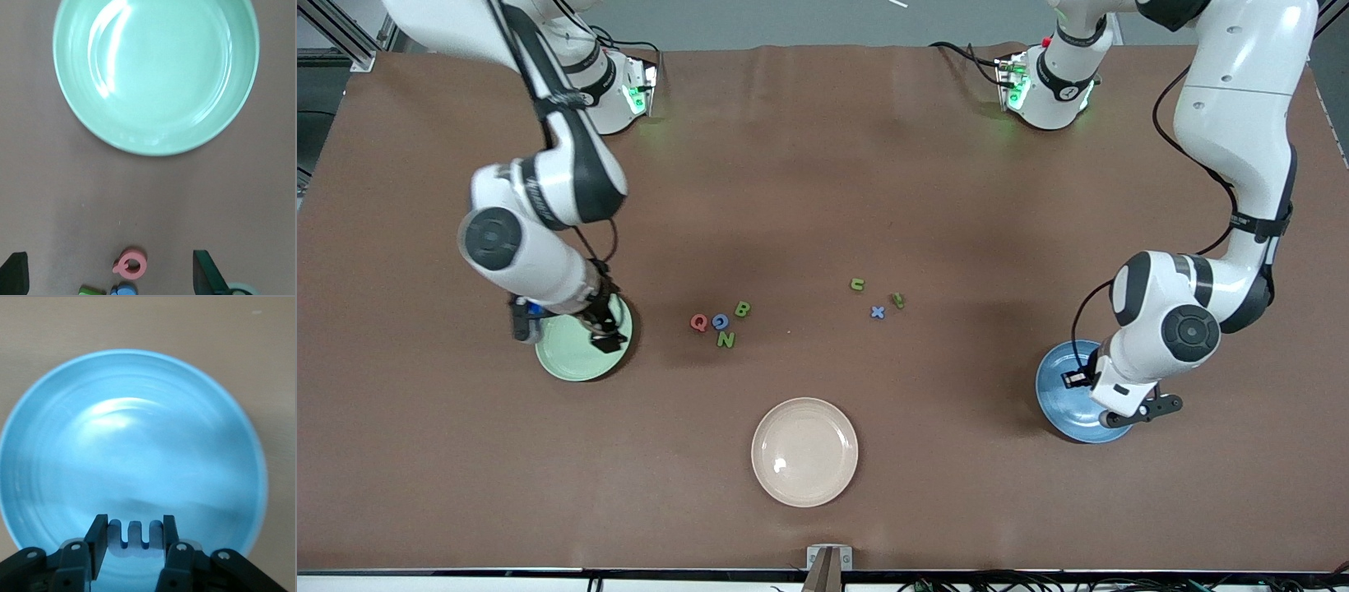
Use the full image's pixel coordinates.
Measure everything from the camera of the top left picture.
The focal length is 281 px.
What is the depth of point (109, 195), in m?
0.307
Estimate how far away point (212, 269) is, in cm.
12.5
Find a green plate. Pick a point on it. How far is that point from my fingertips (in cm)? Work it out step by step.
Where the fingertips would meet: at (110, 256), depth ≈ 16.4 cm
Green plate: at (156, 59), depth ≈ 28.8 cm
Ahead = object depth − fingertip depth = 28.8 − 16.4 = 12.4 cm
Right of the fingertips ≈ 3.9 cm
Down from the fingertips ≈ -15.7 cm
Distance = √(ahead² + right² + down²) = √(12.4² + 3.9² + (-15.7)²) = 20.4 cm
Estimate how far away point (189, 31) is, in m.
0.285
